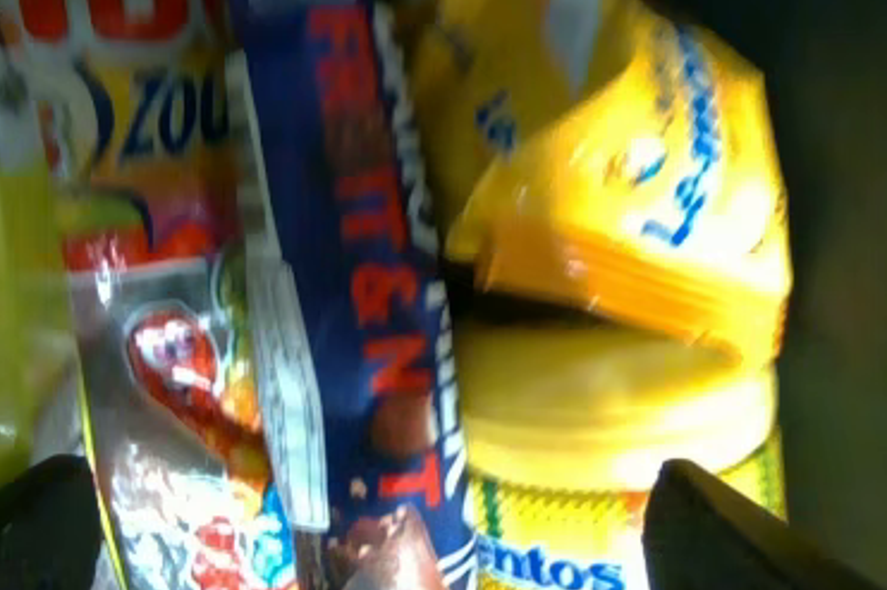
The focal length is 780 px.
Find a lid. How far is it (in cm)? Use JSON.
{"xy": [594, 402], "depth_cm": 11.1}
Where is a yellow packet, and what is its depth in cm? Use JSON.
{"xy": [606, 177], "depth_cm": 10.6}
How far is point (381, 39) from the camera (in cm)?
11.2
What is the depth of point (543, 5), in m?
0.11
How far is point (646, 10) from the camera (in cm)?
11.3
